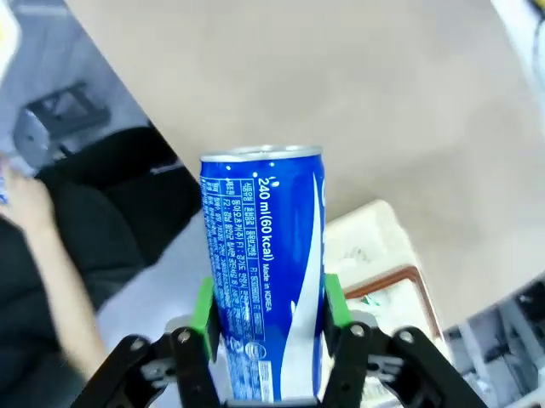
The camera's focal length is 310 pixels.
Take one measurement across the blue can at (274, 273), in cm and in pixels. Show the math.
True span: about 4.4 cm
Edge pixels: (213, 275), (323, 272)
Span in the image = sqrt((323 - 213)^2 + (275 - 272)^2) = 110 px
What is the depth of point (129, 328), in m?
2.068
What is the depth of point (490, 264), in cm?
50.8
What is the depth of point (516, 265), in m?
0.499
